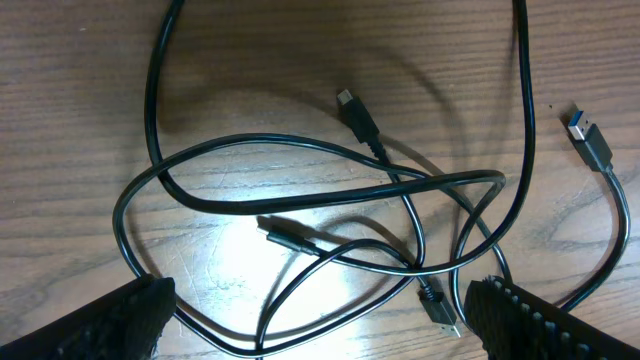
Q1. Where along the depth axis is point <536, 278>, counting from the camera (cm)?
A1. 21.1 cm.

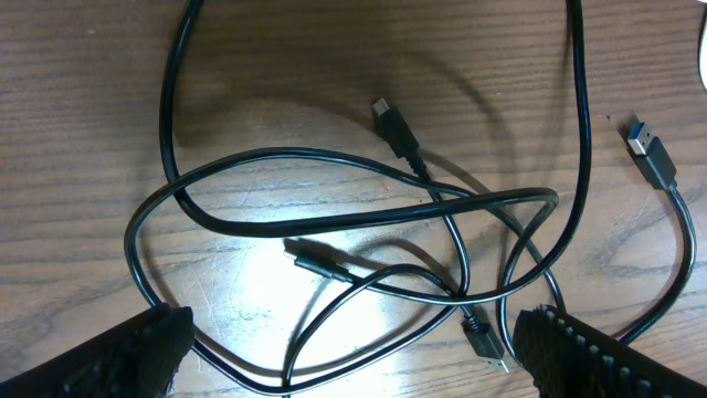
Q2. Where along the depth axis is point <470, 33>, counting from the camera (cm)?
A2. 16.0 cm.

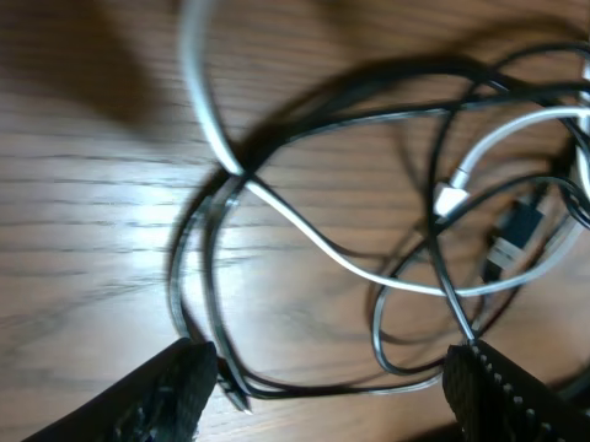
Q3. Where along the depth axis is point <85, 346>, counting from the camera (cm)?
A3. 15.7 cm.

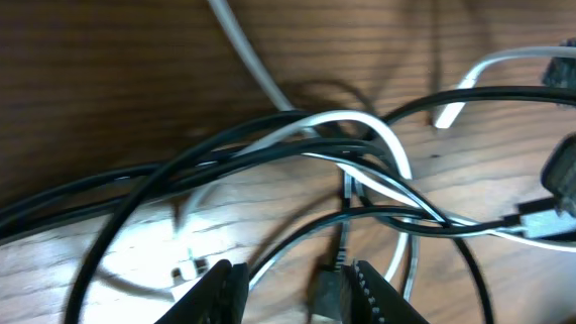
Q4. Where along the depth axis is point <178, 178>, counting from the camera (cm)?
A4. 10.3 cm.

